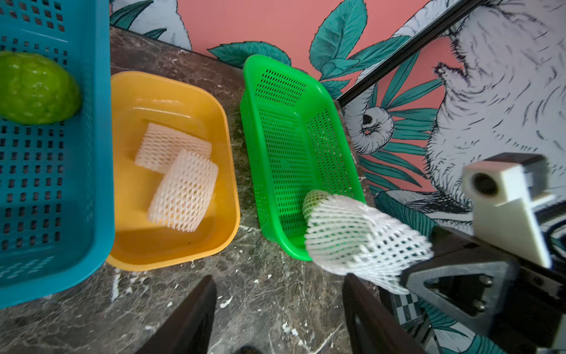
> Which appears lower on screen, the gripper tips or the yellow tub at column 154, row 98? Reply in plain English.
The gripper tips are lower in the photo.
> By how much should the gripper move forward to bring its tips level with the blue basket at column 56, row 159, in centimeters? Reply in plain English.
The approach-axis offset between the TCP and the blue basket at column 56, row 159 is 15.7 cm.
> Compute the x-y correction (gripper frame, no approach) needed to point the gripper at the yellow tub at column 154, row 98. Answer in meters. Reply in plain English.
In gripper coordinates, pointing the fingers straight at the yellow tub at column 154, row 98 calls for a shift of 0.195 m left and 0.042 m up.
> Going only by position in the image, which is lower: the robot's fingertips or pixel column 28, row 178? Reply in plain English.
The robot's fingertips are lower in the image.
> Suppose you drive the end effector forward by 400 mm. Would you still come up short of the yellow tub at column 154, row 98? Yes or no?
no
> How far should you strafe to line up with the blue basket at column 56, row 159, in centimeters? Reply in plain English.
The side-to-side move that centers the gripper on the blue basket at column 56, row 159 is 26.7 cm left.
